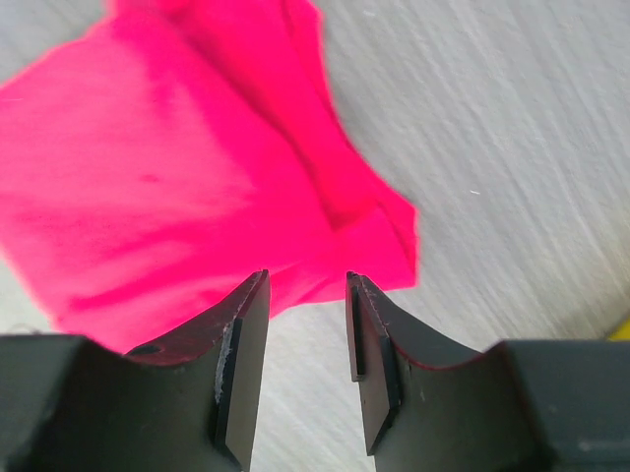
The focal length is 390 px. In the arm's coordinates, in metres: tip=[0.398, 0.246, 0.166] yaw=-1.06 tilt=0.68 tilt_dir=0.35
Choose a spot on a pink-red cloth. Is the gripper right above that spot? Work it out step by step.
Pink-red cloth: pixel (178, 156)
Going straight down, the gripper lands at: (291, 229)
Offset right in the picture ~ -0.068 m
Offset up in the picture ~ 0.046 m
Picture right, in the arm's axes = (cos(yaw), sin(yaw)) = (cos(-1.06), sin(-1.06)) = (0.489, -0.872)
Picture up, in the arm's axes = (-sin(yaw), cos(yaw)) = (0.872, 0.489)
Move = offset right * picture right + offset up * picture up = -0.068 * (0.489, -0.872) + 0.046 * (0.872, 0.489) = (0.007, 0.082) m
Goal = tip + move = (0.398, 0.246) + (0.007, 0.082) = (0.405, 0.328) m
Distance to move = sqrt(0.007**2 + 0.082**2) = 0.082 m
Lined up (within 0.02 m)? 0.082 >= 0.02, so no
